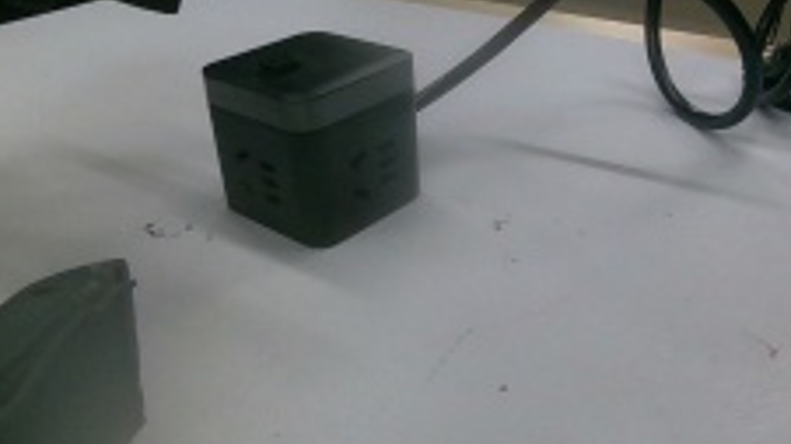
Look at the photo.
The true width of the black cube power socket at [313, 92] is 7.3 cm.
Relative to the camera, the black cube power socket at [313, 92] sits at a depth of 24.2 cm.
